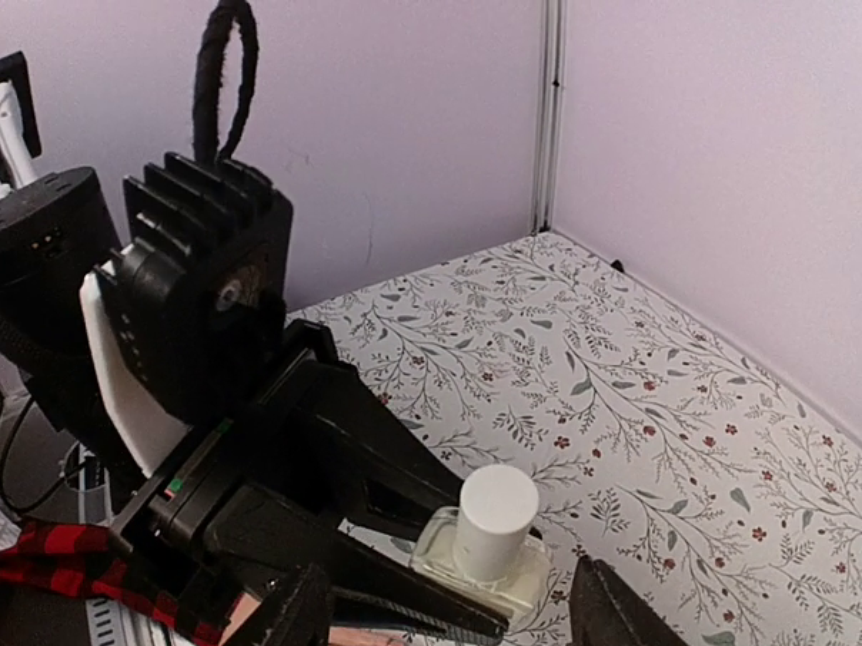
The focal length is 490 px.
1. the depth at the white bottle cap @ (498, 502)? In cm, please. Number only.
8.9
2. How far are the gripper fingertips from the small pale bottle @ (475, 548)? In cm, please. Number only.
1.1
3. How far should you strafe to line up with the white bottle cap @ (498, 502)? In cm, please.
right: 1.0
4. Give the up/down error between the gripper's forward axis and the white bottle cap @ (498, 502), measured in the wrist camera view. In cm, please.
up: 2.1
